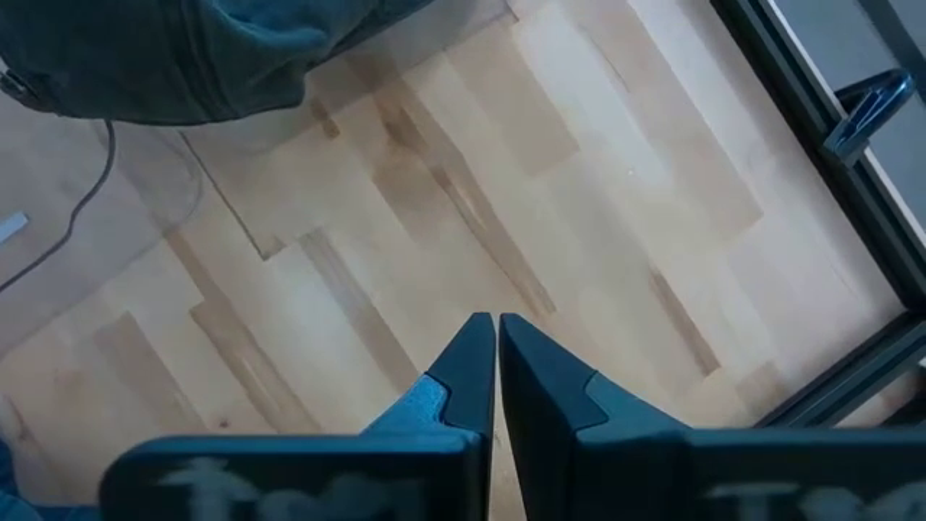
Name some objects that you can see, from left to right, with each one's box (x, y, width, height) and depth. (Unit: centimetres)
1. clear plastic mat: [0, 96, 201, 260]; 29.5 cm
2. dark green cap: [0, 0, 431, 124]; 17.6 cm
3. black metal frame: [710, 0, 216, 427]; 31.5 cm
4. black plastic handle: [823, 69, 93, 96]; 31.2 cm

